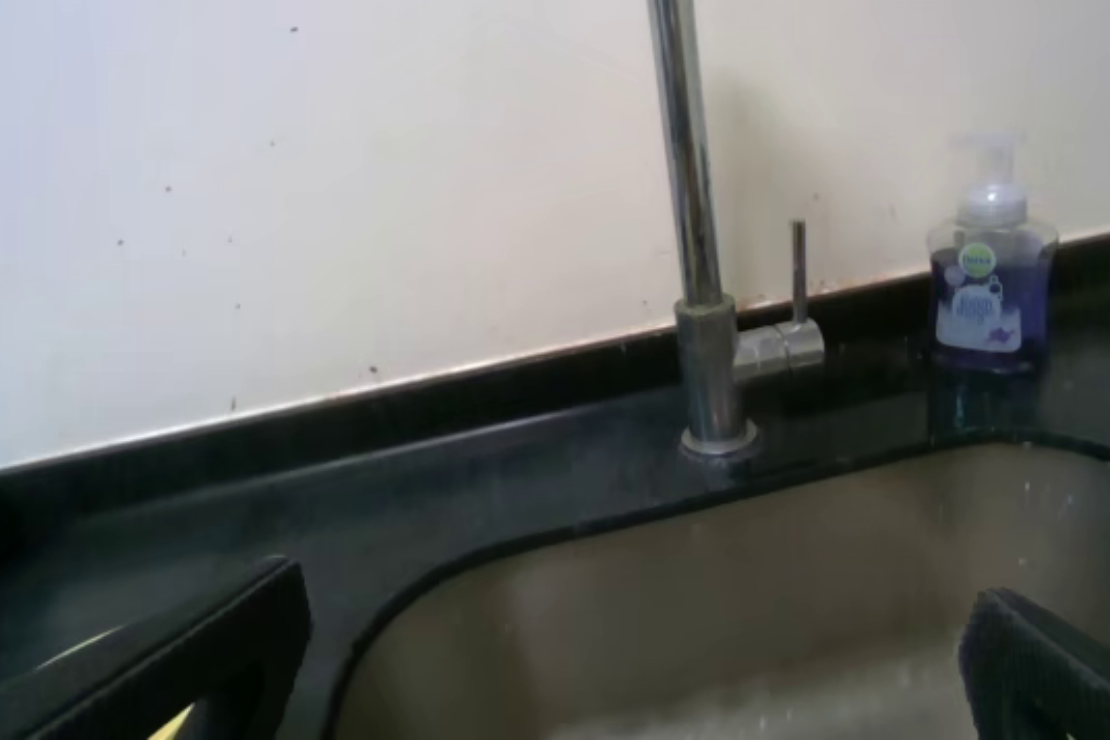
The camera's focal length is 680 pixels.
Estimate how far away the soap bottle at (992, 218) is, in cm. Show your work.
Real size ≈ 17.1 cm
Edge pixels: (992, 133), (992, 372)
Apparent size = 372 - 133 = 239 px
Distance from the camera = focal length · real size / apparent size = 680 · 17.1 / 239 = 48.7 cm
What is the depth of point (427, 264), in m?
0.476
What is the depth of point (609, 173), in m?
0.476
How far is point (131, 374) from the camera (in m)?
0.466
